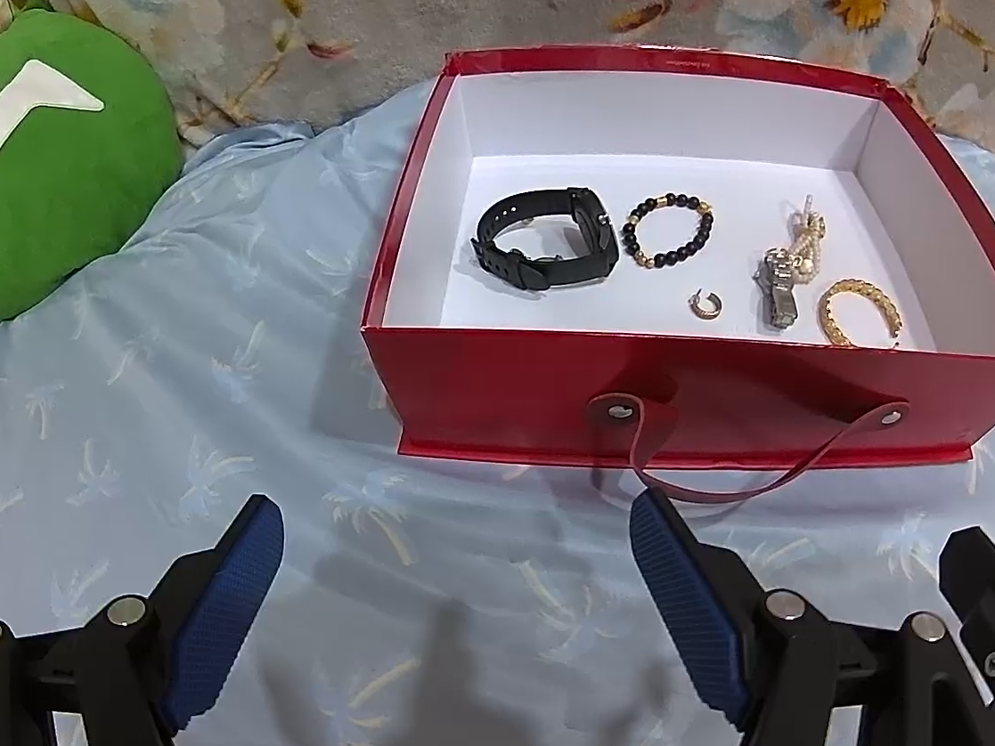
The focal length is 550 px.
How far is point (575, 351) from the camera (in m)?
0.184
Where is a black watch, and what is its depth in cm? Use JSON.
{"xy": [529, 274], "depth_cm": 29.9}
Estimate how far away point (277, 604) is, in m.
0.212
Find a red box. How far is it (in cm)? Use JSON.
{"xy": [489, 370], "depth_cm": 20.1}
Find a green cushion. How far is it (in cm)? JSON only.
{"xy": [39, 202], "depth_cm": 37.0}
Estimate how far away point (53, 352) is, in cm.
34.0
